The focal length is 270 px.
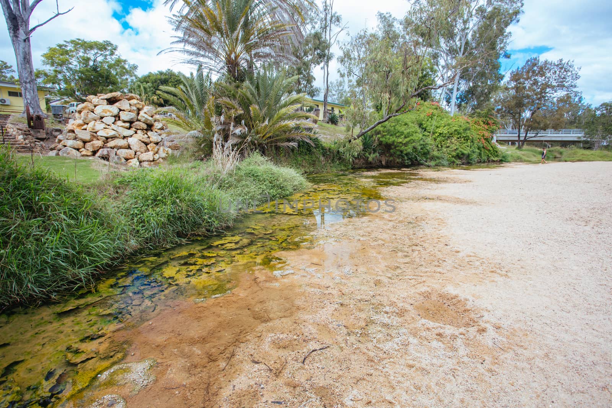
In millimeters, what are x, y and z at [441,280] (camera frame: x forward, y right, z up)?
(2986, 1506, -843)

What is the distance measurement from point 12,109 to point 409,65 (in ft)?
103

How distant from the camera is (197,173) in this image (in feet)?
21.2

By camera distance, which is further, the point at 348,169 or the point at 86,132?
the point at 348,169

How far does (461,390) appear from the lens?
1.67 meters

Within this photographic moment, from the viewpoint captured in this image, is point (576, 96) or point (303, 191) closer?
point (303, 191)

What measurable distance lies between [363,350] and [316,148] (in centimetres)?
1135

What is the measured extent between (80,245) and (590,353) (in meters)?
4.88

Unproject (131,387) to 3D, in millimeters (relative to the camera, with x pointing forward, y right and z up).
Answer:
(1758, -1138, -1199)

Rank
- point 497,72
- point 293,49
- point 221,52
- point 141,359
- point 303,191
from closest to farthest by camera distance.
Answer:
1. point 141,359
2. point 303,191
3. point 221,52
4. point 293,49
5. point 497,72

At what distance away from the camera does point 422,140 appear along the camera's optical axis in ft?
53.9

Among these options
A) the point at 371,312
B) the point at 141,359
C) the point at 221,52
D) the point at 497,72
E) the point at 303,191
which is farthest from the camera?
the point at 497,72

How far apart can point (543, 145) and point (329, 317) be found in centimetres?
5327

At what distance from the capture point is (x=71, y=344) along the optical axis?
7.17ft

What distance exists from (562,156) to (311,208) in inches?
1418

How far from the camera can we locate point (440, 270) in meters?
3.20

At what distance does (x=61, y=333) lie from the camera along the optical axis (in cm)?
230

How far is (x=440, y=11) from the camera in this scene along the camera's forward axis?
447 inches

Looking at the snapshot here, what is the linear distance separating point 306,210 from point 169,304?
407 centimetres

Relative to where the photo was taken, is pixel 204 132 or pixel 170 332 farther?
pixel 204 132

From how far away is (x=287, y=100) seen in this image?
32.5 ft

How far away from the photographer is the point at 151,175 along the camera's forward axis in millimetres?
4785

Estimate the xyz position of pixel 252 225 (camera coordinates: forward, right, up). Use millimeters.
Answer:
(5242, -1037, -416)
